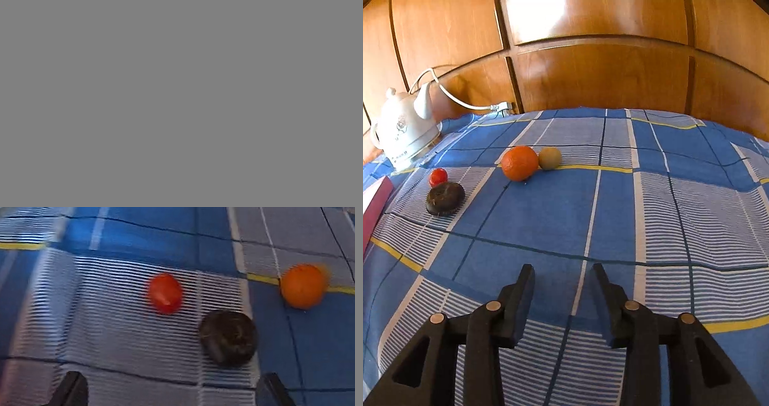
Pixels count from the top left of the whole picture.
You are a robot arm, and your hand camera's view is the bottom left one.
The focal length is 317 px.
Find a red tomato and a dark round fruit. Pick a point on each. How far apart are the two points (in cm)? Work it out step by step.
Red tomato: pixel (165, 294), depth ≈ 22.9 cm
Dark round fruit: pixel (228, 336), depth ≈ 20.6 cm
Offset in the image plane ≈ 5.0 cm
Depth offset = 22.9 − 20.6 = 2.3 cm
Distance = √(offset in the image plane² + depth offset²) = √(5.0² + 2.3²) = 5.5 cm
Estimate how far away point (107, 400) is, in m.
0.19
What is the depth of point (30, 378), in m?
0.19
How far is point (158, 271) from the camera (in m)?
0.27
